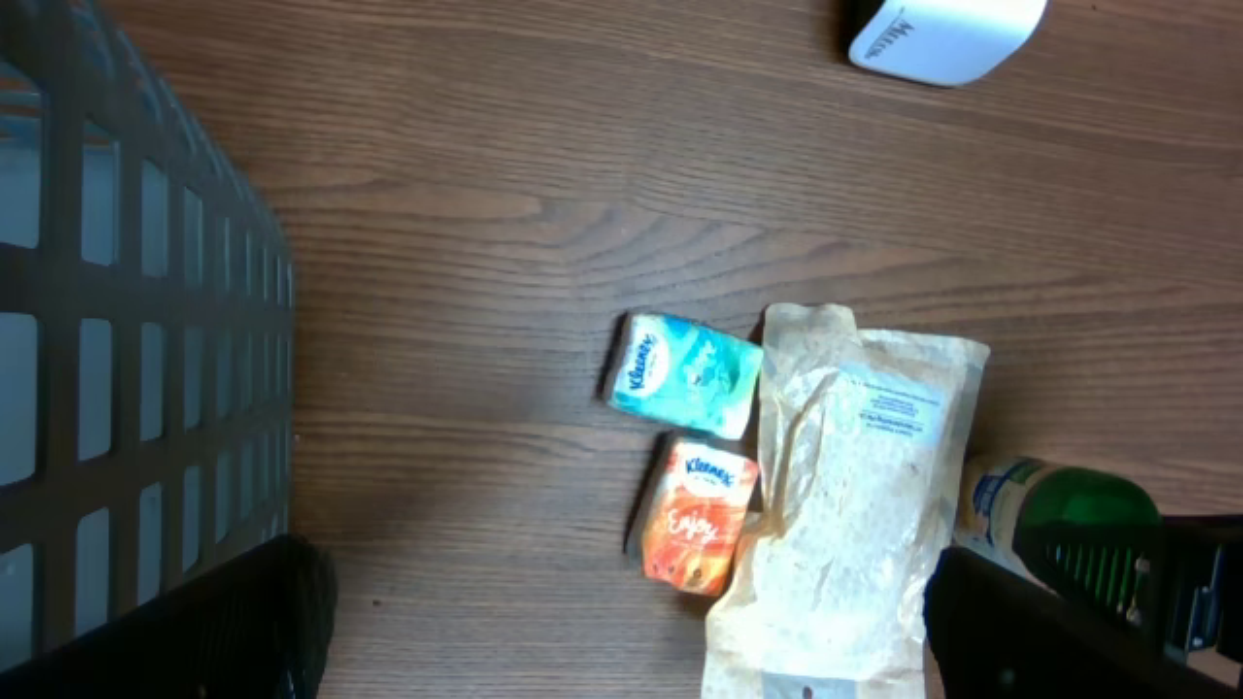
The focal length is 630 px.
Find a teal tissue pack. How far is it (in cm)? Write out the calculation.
Pixel: (684, 375)
Opposite edges: (616, 355), (751, 391)
Apparent size = √((751 - 616)² + (391 - 355)²) = 140 px
True size ≈ 7.4 cm
Distance from the camera = focal length · true size / apparent size = 630 · 7.4 / 140 = 33.3 cm
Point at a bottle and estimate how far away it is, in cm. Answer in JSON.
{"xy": [1024, 494], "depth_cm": 33.6}
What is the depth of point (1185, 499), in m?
0.432
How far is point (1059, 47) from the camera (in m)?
0.410
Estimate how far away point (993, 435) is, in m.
0.400
